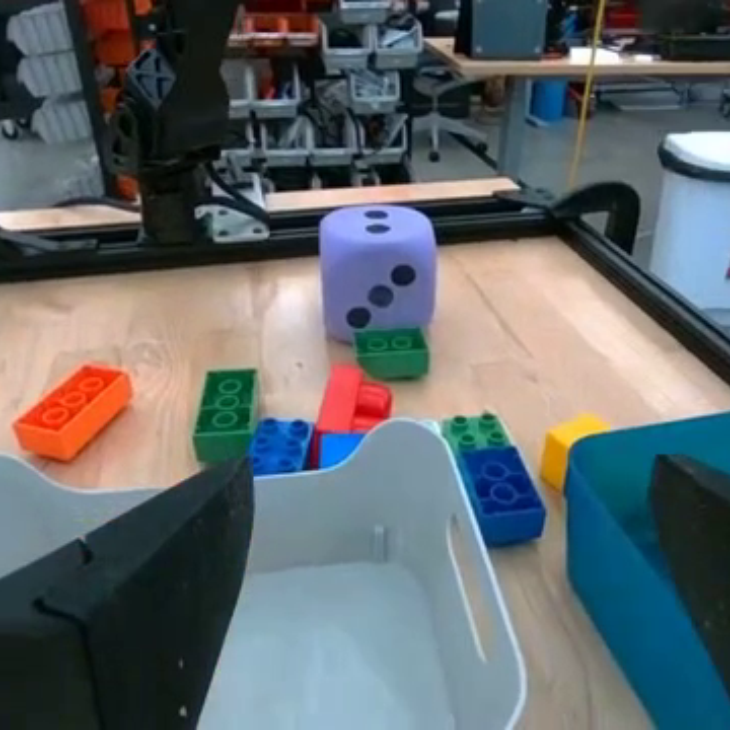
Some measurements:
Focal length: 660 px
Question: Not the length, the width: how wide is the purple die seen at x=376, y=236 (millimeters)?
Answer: 78

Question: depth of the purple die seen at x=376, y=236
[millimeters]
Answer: 441

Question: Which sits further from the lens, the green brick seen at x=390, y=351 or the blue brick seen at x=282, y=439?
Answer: green brick

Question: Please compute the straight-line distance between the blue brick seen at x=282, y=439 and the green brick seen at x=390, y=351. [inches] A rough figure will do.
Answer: 5

